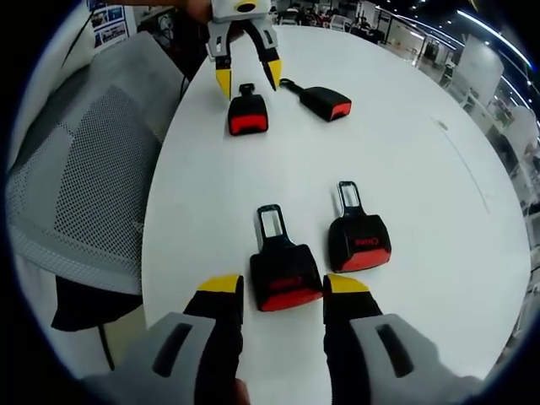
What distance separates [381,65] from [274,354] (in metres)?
0.86

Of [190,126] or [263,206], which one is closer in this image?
[263,206]

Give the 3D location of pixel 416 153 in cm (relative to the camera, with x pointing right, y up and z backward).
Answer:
(24.6, 8.4, -23.3)

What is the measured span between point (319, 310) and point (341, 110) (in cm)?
26.0

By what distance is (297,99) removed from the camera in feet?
0.92

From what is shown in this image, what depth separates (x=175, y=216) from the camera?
165mm

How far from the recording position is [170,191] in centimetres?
18.0

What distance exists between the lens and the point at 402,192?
7.44 inches

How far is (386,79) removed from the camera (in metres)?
0.39

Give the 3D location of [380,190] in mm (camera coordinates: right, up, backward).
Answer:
(126, 14, -189)

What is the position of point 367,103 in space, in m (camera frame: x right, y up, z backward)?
(0.195, 0.208, -0.300)

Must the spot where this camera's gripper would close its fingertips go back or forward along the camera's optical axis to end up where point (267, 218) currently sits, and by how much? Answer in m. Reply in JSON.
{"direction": "forward", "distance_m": 0.037}

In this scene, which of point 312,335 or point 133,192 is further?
point 133,192

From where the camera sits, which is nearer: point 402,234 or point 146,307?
point 146,307

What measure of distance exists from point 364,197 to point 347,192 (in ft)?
0.10

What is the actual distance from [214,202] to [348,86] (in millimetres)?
394

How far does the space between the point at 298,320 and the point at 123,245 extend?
0.637 ft

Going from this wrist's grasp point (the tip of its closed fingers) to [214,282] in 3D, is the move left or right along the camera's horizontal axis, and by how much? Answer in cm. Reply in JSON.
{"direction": "left", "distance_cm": 3.9}

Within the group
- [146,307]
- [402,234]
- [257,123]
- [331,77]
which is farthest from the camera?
[331,77]

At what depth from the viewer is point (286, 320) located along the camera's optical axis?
0.12 meters

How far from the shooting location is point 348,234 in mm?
137

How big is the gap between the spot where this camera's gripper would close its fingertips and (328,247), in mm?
55

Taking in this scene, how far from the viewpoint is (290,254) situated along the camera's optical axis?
0.13m

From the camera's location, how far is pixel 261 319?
122 mm

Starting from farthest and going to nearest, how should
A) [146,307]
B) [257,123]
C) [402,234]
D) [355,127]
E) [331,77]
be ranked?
[331,77] > [355,127] > [257,123] > [402,234] > [146,307]

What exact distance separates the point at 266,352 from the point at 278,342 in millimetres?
13

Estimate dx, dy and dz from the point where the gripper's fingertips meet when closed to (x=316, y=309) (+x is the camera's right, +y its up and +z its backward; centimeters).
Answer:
(3.1, -2.8, -0.2)
